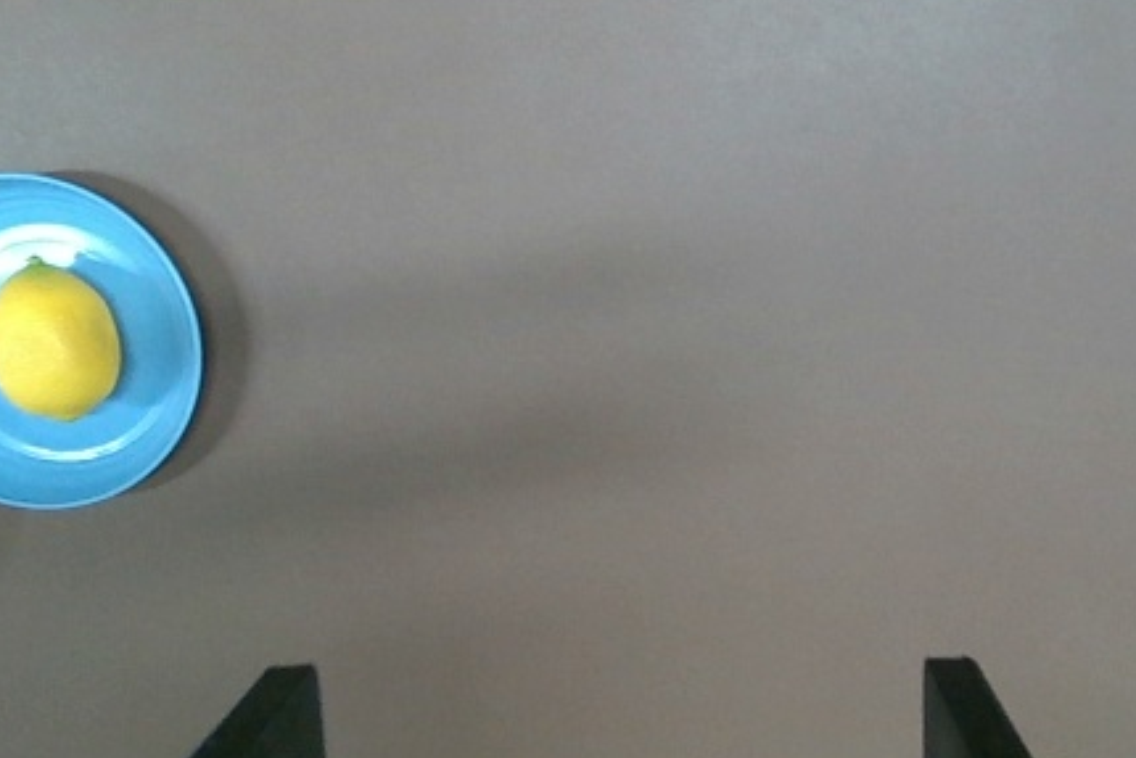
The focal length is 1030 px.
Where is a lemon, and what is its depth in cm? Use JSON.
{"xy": [51, 342], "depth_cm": 53.8}
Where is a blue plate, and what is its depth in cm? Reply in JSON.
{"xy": [146, 431], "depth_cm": 59.7}
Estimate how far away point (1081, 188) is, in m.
0.584
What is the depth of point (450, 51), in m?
0.571
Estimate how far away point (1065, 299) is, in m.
0.596
